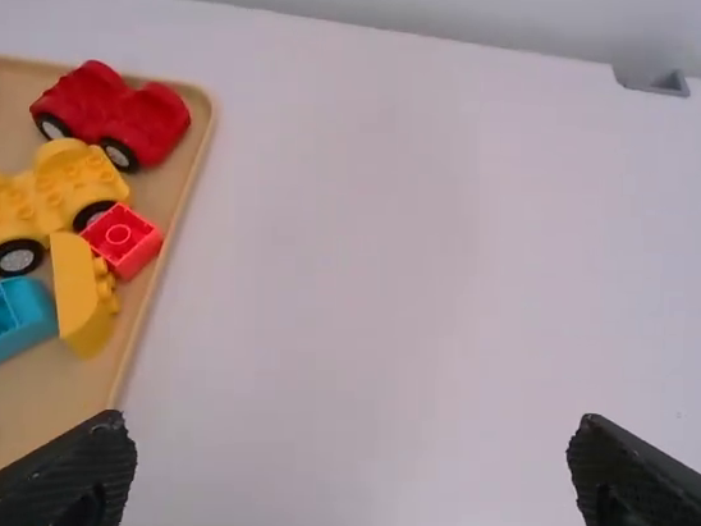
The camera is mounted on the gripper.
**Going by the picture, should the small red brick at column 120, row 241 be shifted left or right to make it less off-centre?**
right

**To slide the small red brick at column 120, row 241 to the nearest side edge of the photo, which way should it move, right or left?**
left

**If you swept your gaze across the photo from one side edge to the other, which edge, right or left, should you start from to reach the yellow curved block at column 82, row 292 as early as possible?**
left

